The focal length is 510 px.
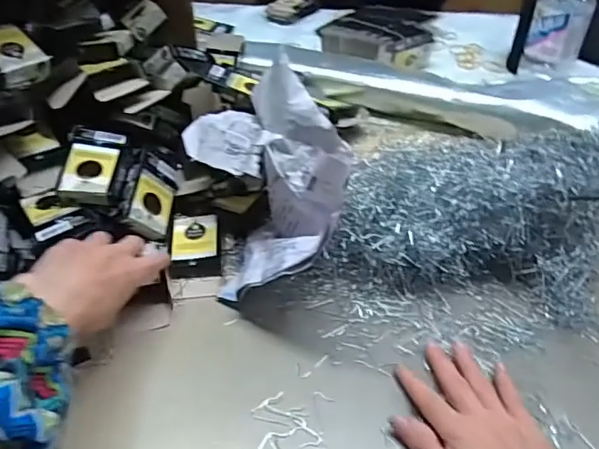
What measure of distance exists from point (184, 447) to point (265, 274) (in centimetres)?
15.1

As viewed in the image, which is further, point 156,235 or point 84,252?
point 156,235

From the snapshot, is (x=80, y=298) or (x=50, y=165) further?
(x=50, y=165)

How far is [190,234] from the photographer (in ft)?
1.774

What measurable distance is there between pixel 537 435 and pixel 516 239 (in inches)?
6.94

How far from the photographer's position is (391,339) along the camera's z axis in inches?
18.00

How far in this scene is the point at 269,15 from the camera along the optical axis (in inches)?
41.14

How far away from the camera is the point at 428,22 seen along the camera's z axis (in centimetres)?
99.5

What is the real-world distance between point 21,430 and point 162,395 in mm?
175

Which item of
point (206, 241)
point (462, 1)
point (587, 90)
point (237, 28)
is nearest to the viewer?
point (206, 241)

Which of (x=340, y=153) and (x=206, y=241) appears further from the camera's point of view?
(x=206, y=241)

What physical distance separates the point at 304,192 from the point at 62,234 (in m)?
0.237

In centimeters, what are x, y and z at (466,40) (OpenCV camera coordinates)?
(31.5, -34.7, 96.2)

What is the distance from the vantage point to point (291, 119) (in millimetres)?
468

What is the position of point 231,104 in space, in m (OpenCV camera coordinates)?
(-0.085, -0.150, 0.635)

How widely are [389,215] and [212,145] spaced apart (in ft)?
0.624

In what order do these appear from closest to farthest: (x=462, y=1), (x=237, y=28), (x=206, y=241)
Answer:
(x=206, y=241) → (x=237, y=28) → (x=462, y=1)

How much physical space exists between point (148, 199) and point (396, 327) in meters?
0.288

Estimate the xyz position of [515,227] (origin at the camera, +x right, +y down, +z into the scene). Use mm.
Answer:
(200, 3, 472)

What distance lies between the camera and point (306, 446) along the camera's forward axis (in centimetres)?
38.5

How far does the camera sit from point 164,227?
0.554 m

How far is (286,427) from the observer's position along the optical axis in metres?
0.397

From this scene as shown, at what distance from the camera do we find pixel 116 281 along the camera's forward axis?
0.408m
